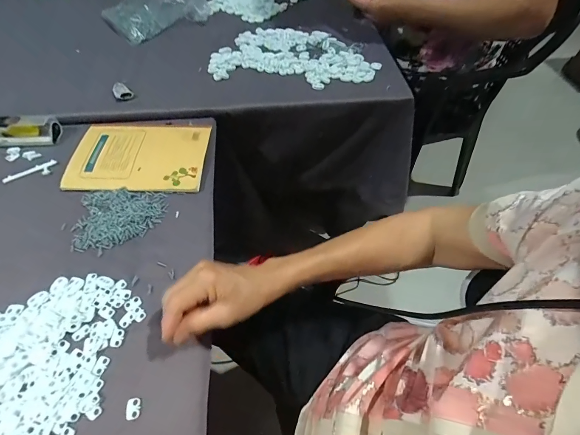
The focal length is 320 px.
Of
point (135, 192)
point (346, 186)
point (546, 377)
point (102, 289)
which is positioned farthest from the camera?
point (346, 186)

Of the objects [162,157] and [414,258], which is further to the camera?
[162,157]

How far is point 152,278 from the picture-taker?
0.394m

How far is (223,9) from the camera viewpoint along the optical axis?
84.8 centimetres

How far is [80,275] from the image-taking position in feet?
1.309

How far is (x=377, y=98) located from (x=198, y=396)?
555 mm

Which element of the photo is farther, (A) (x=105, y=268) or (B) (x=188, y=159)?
(B) (x=188, y=159)

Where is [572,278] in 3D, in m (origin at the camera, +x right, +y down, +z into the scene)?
(0.185, 0.040, 0.206)

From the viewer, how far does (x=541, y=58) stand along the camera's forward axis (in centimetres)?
76.1

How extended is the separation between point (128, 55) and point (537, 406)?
926 mm

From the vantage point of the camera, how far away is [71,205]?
46.8 centimetres

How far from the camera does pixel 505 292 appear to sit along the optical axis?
0.849 feet

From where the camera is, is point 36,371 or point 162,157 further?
point 162,157

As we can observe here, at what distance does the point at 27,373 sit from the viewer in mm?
324

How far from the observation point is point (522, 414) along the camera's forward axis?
0.625 feet

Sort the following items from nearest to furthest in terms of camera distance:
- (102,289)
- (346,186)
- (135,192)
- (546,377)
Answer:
1. (546,377)
2. (102,289)
3. (135,192)
4. (346,186)

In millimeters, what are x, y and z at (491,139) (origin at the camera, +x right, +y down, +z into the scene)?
(977, -376, 1527)

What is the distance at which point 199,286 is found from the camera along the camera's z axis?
1.003ft

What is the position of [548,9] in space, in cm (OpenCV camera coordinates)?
(56.0, -45.0, 68.4)

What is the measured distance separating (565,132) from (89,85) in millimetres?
1913

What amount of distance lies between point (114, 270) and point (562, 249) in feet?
1.492

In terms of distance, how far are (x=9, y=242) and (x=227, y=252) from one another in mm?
607

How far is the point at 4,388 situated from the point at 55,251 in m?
0.168
